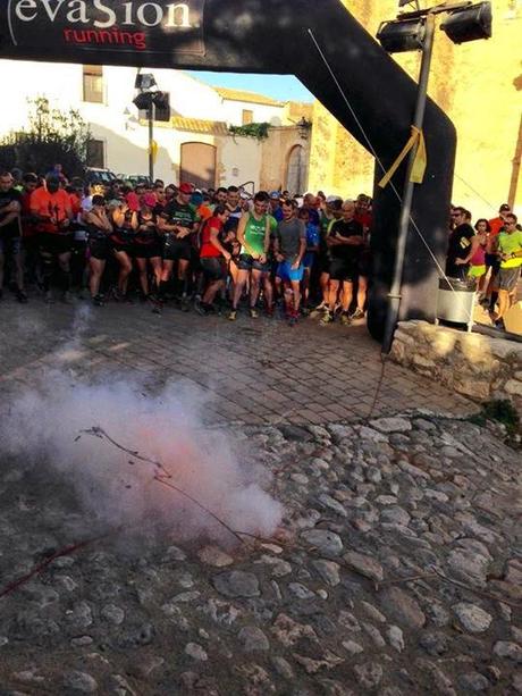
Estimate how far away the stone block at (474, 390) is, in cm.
641.4
